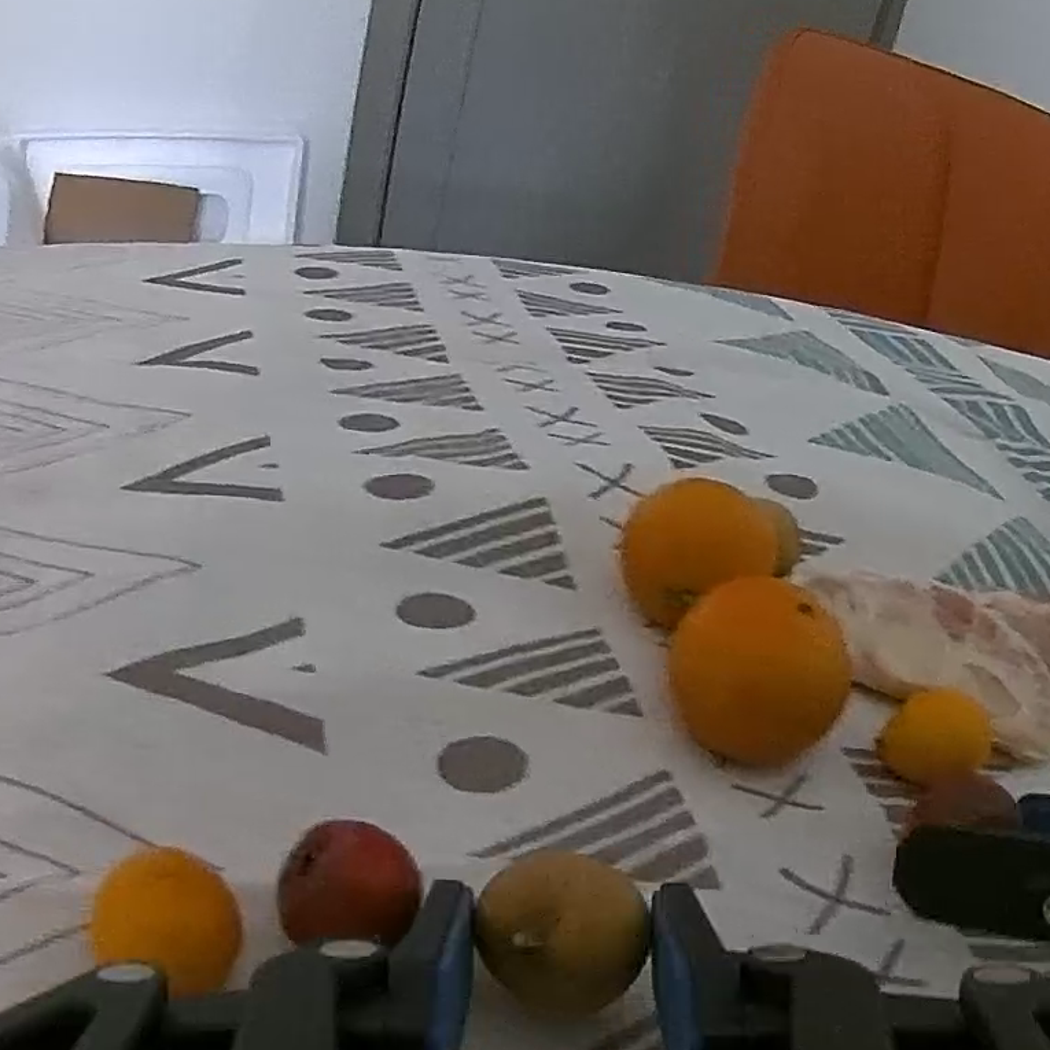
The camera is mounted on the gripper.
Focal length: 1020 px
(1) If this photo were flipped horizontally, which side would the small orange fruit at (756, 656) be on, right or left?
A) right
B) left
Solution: B
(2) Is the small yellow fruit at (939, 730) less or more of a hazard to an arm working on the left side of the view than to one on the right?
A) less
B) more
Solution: A
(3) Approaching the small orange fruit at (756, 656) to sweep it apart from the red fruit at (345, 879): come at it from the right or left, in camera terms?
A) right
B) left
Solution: B
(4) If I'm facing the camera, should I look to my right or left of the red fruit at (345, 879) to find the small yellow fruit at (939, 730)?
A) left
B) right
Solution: A
